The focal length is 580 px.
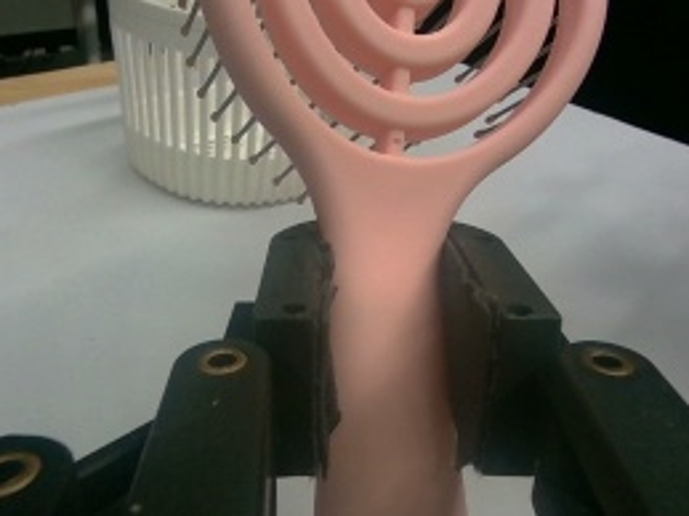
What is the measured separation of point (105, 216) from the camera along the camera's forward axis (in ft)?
0.963

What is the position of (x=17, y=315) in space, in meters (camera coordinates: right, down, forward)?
(-0.133, 0.023, 0.230)

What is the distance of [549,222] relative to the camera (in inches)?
13.94

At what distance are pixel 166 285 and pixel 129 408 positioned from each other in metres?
0.068

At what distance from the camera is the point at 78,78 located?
0.464m

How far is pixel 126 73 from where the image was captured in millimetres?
289

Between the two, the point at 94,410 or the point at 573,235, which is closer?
the point at 94,410

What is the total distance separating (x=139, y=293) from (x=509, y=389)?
8.21 inches

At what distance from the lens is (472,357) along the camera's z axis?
0.079m

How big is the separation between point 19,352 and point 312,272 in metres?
0.183

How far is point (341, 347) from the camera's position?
9.0 cm

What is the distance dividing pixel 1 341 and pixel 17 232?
0.247ft

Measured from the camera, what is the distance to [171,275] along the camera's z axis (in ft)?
0.866

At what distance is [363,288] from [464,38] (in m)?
0.040

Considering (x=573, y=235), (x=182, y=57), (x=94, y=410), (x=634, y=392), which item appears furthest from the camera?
(x=573, y=235)

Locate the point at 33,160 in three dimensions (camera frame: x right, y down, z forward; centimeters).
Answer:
(-18.0, -5.6, 32.6)

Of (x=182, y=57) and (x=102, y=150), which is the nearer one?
(x=182, y=57)

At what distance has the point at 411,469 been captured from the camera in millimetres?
85

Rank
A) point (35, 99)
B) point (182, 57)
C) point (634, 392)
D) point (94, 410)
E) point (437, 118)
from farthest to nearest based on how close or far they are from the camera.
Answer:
1. point (35, 99)
2. point (182, 57)
3. point (94, 410)
4. point (437, 118)
5. point (634, 392)

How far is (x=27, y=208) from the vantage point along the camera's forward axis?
0.290 m

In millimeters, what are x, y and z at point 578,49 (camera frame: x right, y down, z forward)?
(37, -33, 91)

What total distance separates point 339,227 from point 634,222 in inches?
13.44

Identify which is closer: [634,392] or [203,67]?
[634,392]
